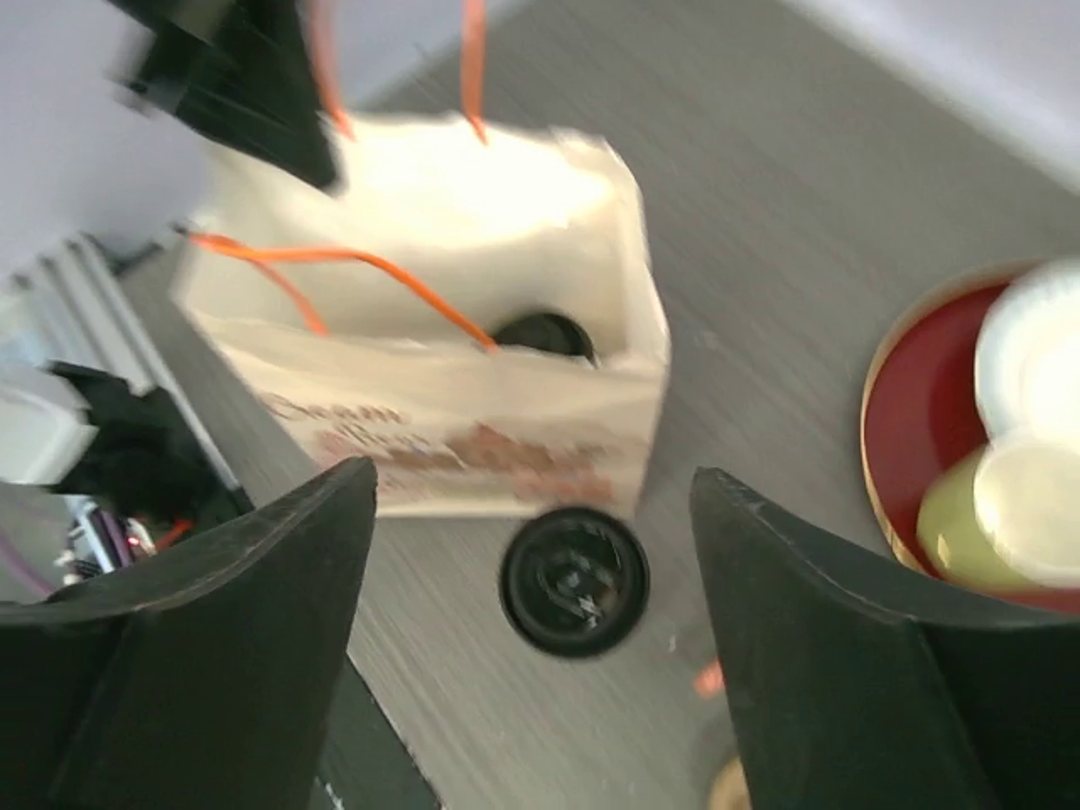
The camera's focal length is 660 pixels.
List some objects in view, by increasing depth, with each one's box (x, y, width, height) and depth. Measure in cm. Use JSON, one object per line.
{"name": "white gift bag", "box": [176, 116, 494, 400], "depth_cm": 29.3}
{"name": "black round lid", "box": [500, 506, 150, 152], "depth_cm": 37.4}
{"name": "pale green cup", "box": [916, 447, 125, 144], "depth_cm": 39.6}
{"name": "black round lid", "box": [493, 312, 101, 49], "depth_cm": 40.6}
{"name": "white bowl", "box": [974, 258, 106, 189], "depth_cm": 47.3}
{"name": "red plate", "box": [861, 262, 219, 351], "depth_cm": 49.3}

